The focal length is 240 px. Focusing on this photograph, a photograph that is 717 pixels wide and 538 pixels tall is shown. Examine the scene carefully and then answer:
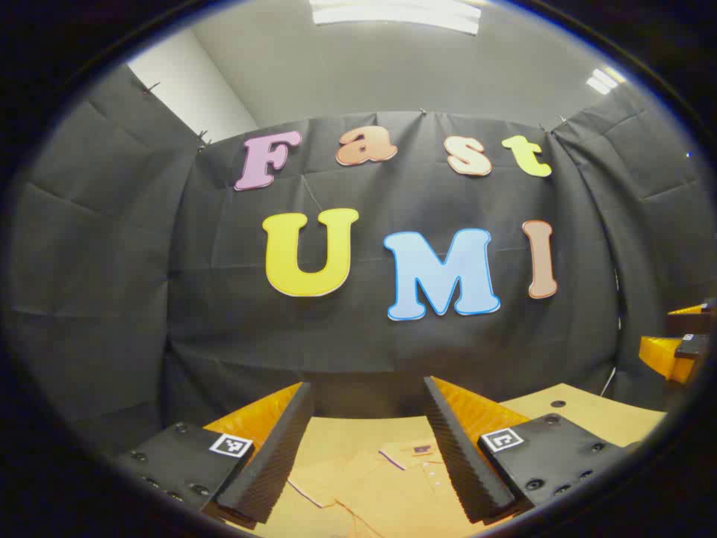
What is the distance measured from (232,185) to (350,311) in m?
0.786

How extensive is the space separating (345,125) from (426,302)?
0.901 m

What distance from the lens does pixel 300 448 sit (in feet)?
1.473

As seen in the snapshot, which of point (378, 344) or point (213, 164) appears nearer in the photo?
point (378, 344)

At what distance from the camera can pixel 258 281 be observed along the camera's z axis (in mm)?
774

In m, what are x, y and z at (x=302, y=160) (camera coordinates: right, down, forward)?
(-0.231, -0.504, 0.864)

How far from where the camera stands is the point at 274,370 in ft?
2.352

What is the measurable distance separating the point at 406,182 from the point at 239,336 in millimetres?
862

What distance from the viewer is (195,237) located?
2.749 feet

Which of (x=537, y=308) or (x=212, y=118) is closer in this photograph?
(x=537, y=308)

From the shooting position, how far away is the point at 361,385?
673 millimetres

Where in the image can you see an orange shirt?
(370, 482)

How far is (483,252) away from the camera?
675mm

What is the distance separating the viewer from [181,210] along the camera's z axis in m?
0.873

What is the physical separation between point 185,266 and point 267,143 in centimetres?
72.5

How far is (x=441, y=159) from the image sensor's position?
0.774 m

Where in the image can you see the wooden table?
(588, 412)

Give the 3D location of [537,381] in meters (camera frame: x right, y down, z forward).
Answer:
(0.637, 0.450, 0.580)

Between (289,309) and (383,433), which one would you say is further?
(289,309)
